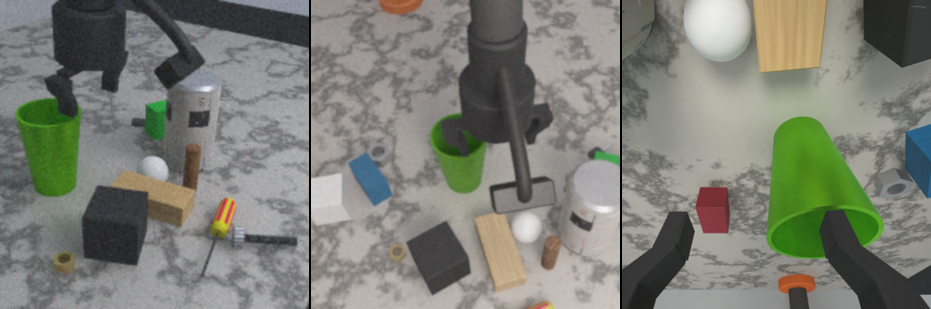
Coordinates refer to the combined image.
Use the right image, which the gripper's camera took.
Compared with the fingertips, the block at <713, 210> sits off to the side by 2 in to the left.
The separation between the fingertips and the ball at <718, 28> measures 4 in.
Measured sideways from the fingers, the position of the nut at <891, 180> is 6 in to the right.
